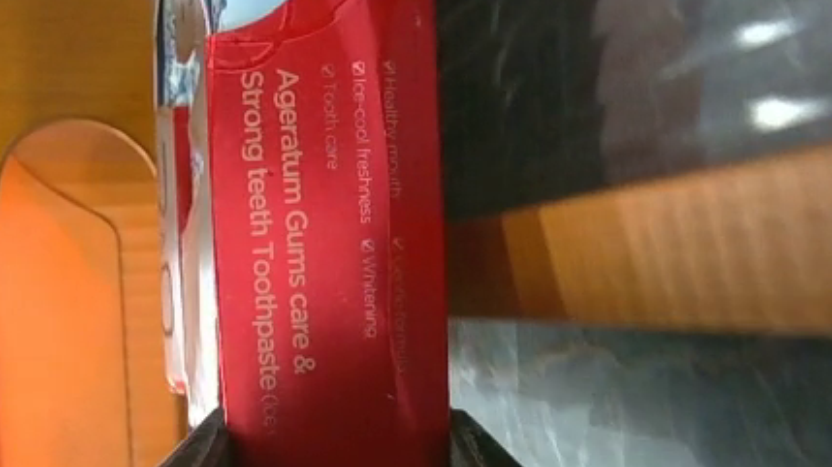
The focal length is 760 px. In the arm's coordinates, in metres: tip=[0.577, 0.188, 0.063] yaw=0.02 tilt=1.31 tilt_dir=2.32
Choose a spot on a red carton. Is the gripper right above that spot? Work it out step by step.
Red carton: at (305, 10)
Spot straight below the gripper: (548, 405)
Gap right in the image ≈ 0.018 m (measured parallel to the ground, though from here the point appears left of the landing spot)
Gap up in the image ≈ 0.072 m
Image right, in the arm's axes = (cos(yaw), sin(yaw)) = (cos(0.02), sin(0.02)) = (1.000, 0.020)
Image up, in the arm's axes = (-sin(yaw), cos(yaw)) = (-0.020, 1.000)
Move = gap right × image right + gap up × image up = 0.018 × (1.000, 0.020) + 0.072 × (-0.020, 1.000) = (0.017, 0.072) m
New position = tip + move = (0.577, 0.188) + (0.017, 0.072) = (0.594, 0.260) m
Length of the move = √(0.017² + 0.072²) = 0.074 m
Lined up (within 0.02 m)? 0.074 ≥ 0.02, so no
